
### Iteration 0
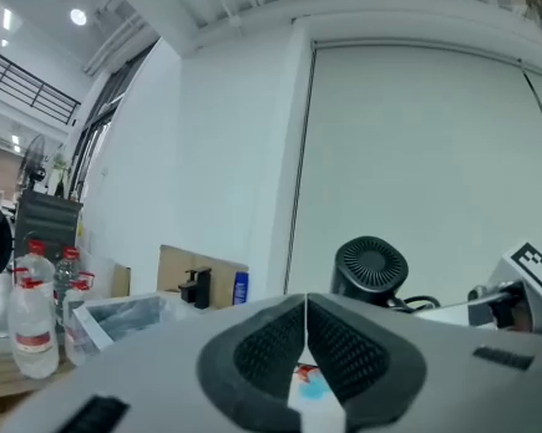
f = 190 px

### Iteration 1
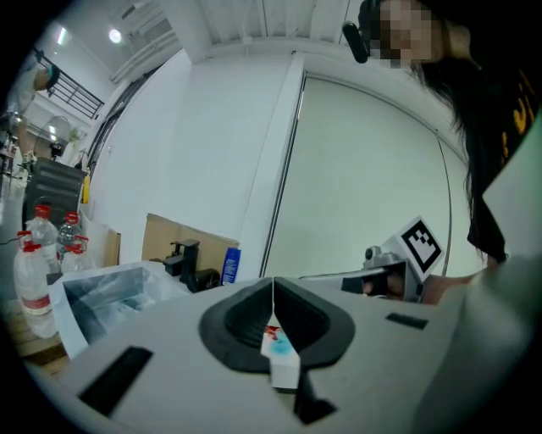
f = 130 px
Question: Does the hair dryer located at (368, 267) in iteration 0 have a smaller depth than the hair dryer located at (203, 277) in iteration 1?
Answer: Yes

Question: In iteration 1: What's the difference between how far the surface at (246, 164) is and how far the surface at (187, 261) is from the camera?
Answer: 0.15 m

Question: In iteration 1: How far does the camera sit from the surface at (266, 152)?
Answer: 0.54 m

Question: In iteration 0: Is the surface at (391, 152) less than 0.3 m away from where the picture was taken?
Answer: No

